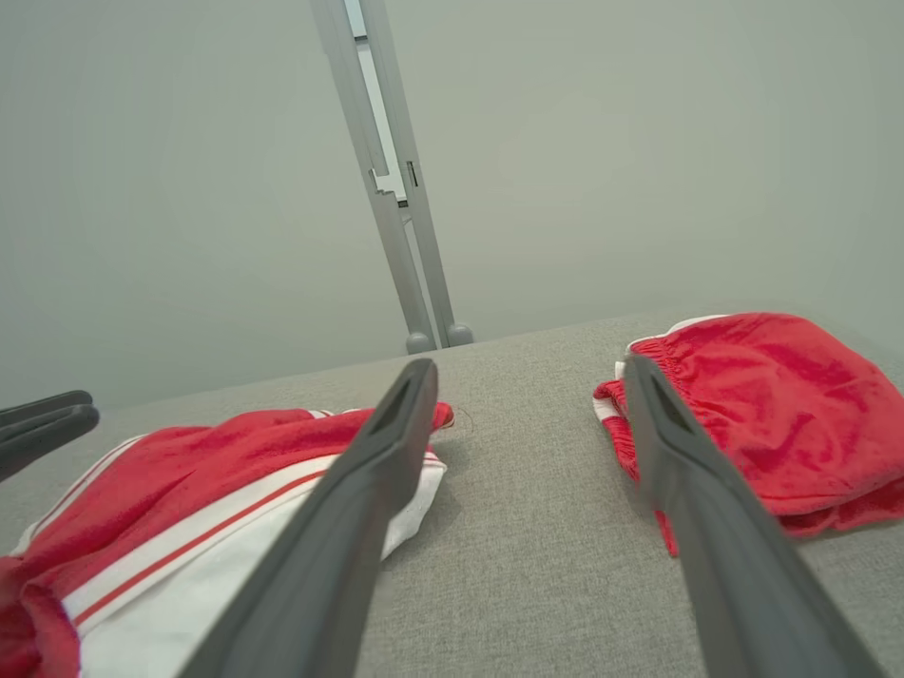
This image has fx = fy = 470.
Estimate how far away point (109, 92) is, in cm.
57.5
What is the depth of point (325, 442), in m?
0.25
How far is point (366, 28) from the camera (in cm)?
58.7
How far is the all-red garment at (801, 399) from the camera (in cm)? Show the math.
Actual span ≈ 14.6 cm
Edges: (729, 316), (903, 516)
Span in the image = √((903 − 729)² + (516 − 316)²) = 265 px
Distance = focal length × actual span ÷ span in the image = 470 × 14.6 ÷ 265 = 25.9 cm
